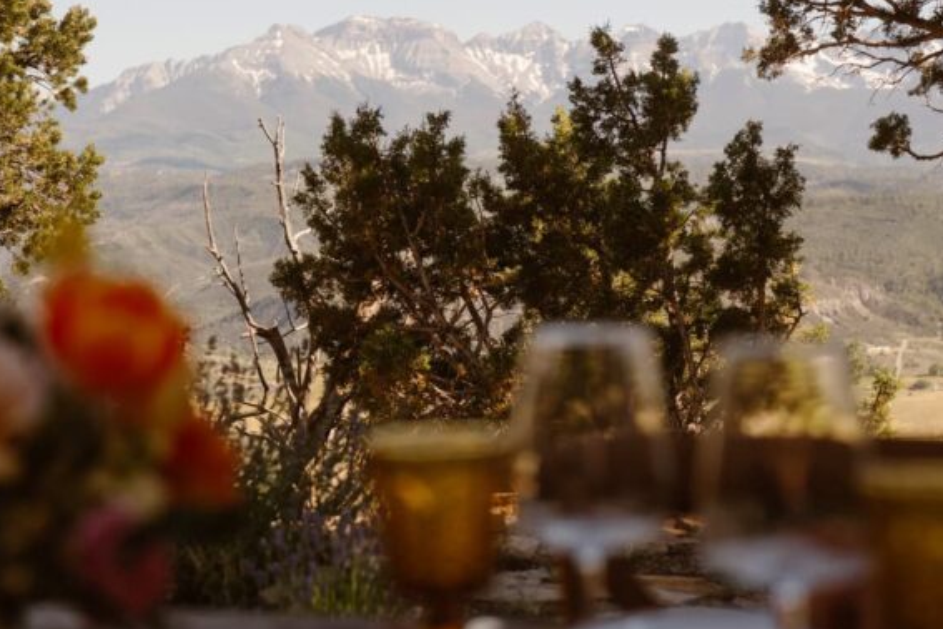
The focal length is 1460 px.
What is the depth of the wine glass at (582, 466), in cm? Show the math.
Opposite edges: (568, 322), (584, 610)
Real span ≈ 26.8 cm
Span in pixels = √((584 − 568)² + (610 − 322)²) = 288 px
Distance from the camera = focal length × real span / span in pixels = 1460 × 26.8 / 288 = 135.9 cm
